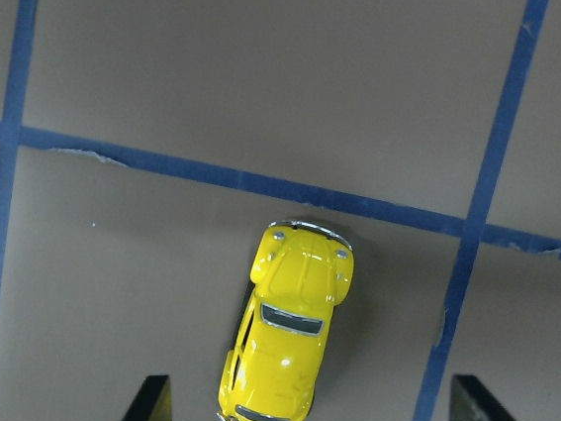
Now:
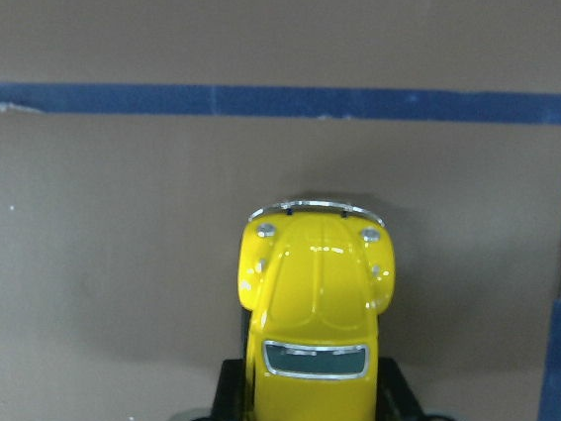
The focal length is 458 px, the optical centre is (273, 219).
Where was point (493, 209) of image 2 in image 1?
[403, 280]
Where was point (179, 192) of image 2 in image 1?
[206, 233]
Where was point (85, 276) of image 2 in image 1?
[133, 276]
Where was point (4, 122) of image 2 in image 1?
[101, 168]
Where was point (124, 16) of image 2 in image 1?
[192, 118]
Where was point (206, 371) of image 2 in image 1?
[200, 353]
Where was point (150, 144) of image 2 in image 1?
[193, 199]
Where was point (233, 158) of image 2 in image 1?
[244, 218]
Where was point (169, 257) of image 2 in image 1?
[191, 273]
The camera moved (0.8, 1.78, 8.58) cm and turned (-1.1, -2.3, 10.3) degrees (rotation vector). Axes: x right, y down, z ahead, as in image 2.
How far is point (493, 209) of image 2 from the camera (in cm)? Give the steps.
Match in image 1: (403, 280)
Lens distortion: small
With the camera's turn undone = (403, 280) rotated by (1.1, 2.3, -10.3) degrees = (431, 246)
Shift in x = 431 - 493 = -62 px
Pixels from centre = 431 - 273 = 158 px
Depth = (focal length * move right - pixels from centre * move ahead) / shift = (458 * 0.8 - 158 * 8.58) / (-62) = (366.4 - 1355.64) / (-62) = -989.24 / (-62) = 16.0 cm
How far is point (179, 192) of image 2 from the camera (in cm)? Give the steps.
Match in image 1: (206, 233)
Lens distortion: small
With the camera's turn undone = (206, 233) rotated by (1.1, 2.3, -10.3) degrees = (227, 234)
Shift in x = 227 - 179 = 48 px
Pixels from centre = 227 - 273 = -46 px
Depth = (focal length * move right - pixels from centre * move ahead) / shift = (458 * 0.8 - (-46) * 8.58) / 48 = (366.4 - (-394.68)) / 48 = 761.08 / 48 = 15.9 cm
